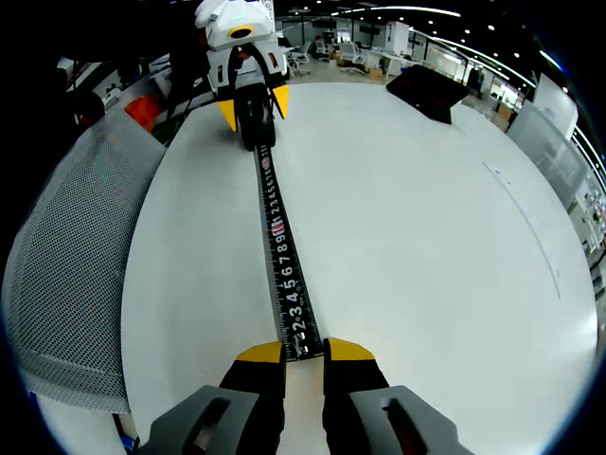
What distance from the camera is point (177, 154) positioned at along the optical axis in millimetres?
282

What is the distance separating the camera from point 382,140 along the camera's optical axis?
253 mm

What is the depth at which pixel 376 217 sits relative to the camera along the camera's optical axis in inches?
7.06

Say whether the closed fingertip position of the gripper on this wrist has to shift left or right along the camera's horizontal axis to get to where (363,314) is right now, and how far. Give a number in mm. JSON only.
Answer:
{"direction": "right", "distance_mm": 38}

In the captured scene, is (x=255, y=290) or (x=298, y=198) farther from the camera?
(x=298, y=198)

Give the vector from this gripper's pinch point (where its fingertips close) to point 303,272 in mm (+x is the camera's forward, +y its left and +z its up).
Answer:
(30, 5, 37)

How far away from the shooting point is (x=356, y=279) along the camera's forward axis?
0.489 ft

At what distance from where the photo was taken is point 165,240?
18.2 cm

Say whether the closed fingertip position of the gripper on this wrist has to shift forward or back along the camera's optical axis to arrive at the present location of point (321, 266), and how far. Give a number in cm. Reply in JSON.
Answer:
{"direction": "forward", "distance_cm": 3.2}

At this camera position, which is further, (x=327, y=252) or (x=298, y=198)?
(x=298, y=198)

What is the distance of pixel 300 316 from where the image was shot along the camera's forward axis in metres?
0.125

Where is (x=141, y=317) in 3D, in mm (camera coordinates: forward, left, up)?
(134, 155, -73)

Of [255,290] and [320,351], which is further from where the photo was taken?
[255,290]

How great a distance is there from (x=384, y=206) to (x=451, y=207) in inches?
3.39

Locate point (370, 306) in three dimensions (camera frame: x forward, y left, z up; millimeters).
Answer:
(136, -48, -48)

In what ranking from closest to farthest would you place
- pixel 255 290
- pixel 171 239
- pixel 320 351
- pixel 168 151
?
1. pixel 320 351
2. pixel 255 290
3. pixel 171 239
4. pixel 168 151

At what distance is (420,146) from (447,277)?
0.684 feet

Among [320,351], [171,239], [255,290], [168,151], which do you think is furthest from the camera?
[168,151]

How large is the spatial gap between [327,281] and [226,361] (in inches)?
3.83

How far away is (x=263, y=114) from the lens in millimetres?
223

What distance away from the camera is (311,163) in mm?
229

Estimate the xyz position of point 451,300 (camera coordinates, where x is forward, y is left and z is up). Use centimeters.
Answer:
(13.2, -12.3, -5.1)

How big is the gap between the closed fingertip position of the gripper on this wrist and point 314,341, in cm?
1.2

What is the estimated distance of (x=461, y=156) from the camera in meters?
0.234

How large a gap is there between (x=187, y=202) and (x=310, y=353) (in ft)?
0.689

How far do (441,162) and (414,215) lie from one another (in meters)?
0.132

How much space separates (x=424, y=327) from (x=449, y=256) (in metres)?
0.073
